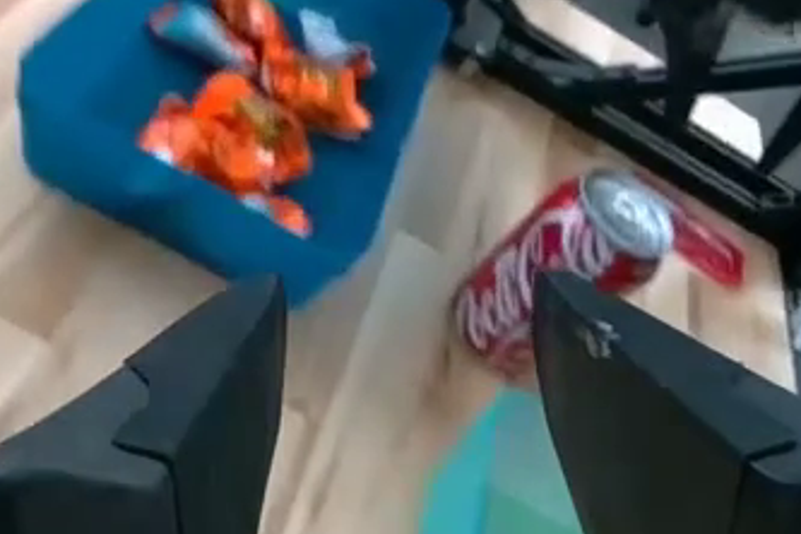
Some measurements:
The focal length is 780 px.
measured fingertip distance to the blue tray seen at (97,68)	0.385 metres.
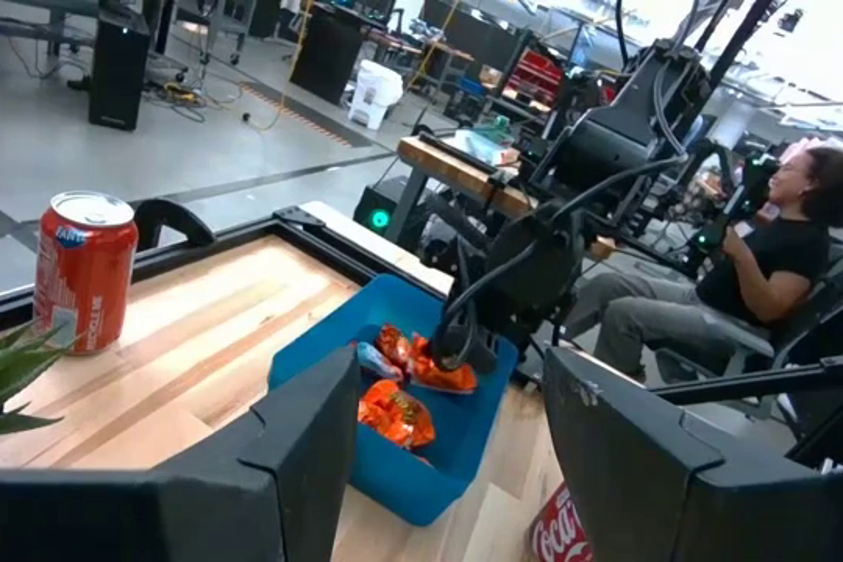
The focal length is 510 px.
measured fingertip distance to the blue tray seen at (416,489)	0.309 metres.
